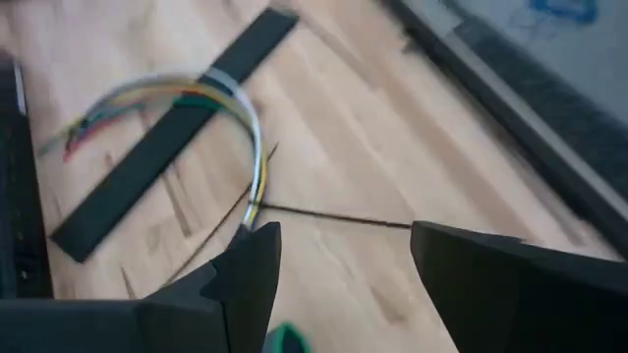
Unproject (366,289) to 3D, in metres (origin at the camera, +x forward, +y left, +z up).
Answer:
(0.298, -0.049, -0.107)

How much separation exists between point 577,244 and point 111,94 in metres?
0.561

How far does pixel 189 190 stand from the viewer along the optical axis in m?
0.355

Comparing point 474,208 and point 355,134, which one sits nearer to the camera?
point 474,208

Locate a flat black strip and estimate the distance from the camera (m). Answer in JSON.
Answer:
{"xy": [148, 167], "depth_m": 0.368}

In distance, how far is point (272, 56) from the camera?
0.425 meters

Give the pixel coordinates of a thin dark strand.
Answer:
(364, 220)

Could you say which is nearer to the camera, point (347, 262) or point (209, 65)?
point (347, 262)

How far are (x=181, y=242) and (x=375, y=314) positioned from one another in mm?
208

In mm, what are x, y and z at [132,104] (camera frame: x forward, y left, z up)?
(411, 236, 93)

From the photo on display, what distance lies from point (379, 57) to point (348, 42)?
48mm

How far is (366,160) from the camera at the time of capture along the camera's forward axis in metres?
0.353

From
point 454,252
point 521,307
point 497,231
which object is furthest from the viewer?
point 497,231

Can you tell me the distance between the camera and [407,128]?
36.5 centimetres

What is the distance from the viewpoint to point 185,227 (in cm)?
33.8

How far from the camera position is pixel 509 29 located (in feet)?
4.870

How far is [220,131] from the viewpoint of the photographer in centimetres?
38.4

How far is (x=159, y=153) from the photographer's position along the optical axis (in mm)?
373

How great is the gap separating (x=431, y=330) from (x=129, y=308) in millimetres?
300

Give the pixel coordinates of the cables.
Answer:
[234, 98]
